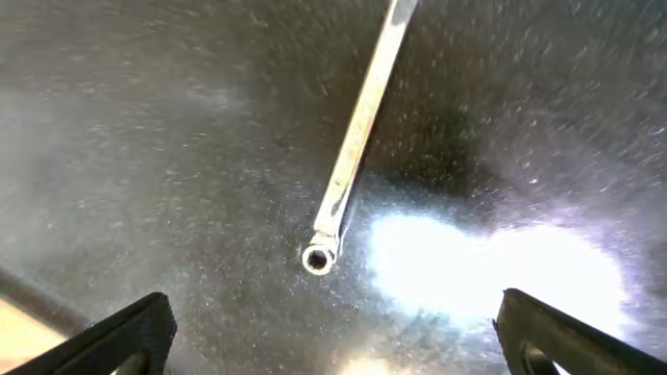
Tell me how far into the scene the slim silver wrench at (354, 146) sits, measured from the camera. In centimeters, please. Reply in plain English.

The slim silver wrench at (354, 146) sits about 18.0cm away.

Does the hand's line of travel pass the slim silver wrench at (354, 146) at a distance of 4cm or less?

Yep.

